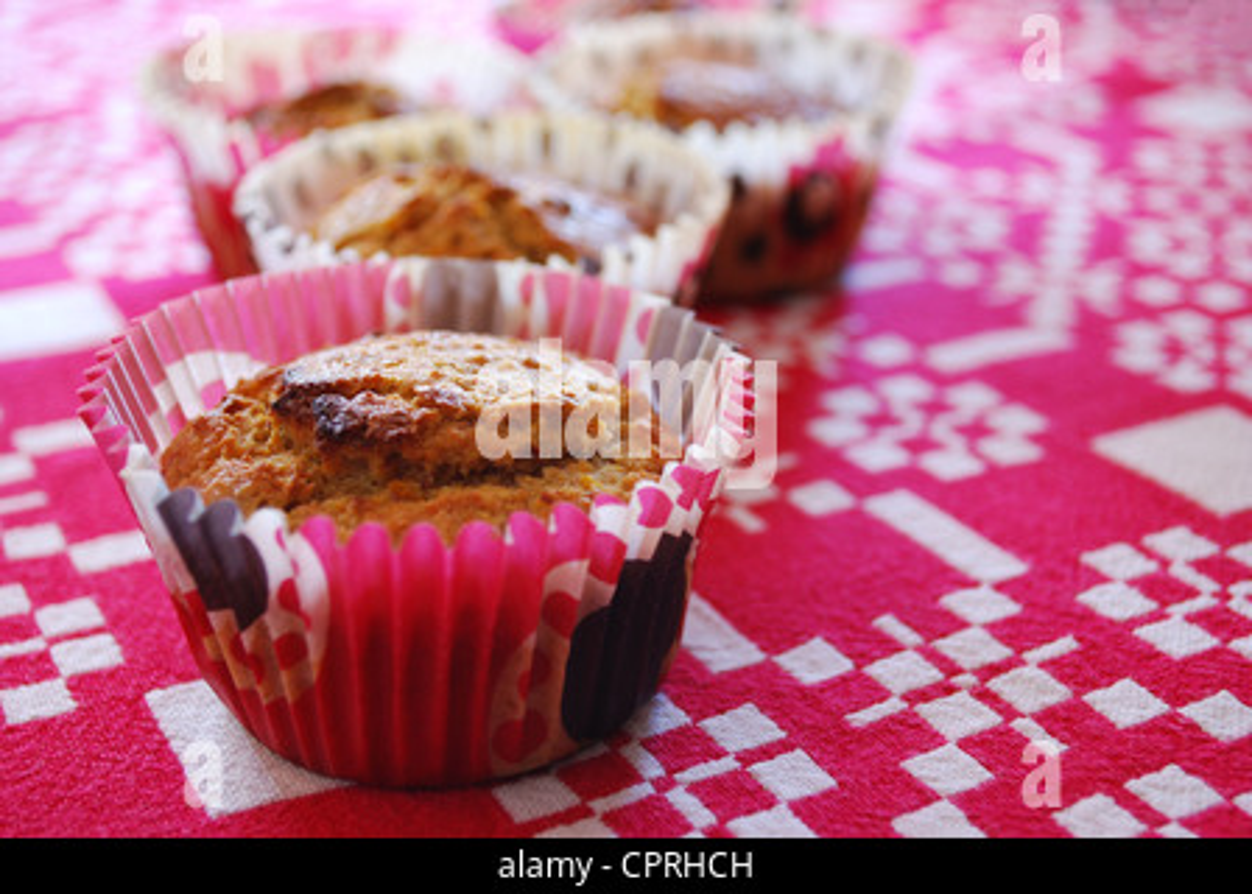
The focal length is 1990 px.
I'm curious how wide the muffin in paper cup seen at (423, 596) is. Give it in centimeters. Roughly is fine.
6 cm
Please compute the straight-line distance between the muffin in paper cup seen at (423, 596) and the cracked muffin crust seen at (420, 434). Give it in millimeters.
23 mm
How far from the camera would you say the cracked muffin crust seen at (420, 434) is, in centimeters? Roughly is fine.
21 cm
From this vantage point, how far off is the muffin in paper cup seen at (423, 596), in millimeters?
199 mm
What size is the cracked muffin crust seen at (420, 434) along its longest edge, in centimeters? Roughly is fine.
5 cm
